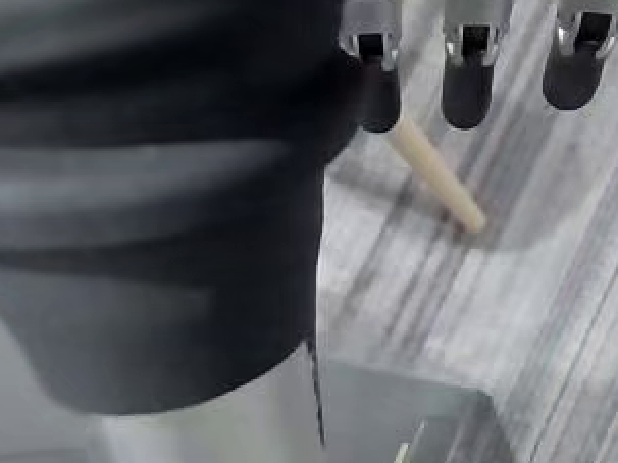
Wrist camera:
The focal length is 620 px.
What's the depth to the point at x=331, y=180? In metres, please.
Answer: 0.722 metres.
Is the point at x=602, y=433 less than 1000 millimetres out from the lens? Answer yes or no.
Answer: Yes.
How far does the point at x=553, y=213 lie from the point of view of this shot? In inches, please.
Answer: 22.8 inches.
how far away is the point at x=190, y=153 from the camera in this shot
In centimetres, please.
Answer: 4.9 centimetres.
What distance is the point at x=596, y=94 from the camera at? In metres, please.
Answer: 0.588 metres.
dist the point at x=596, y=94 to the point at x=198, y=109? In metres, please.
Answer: 0.630 metres.
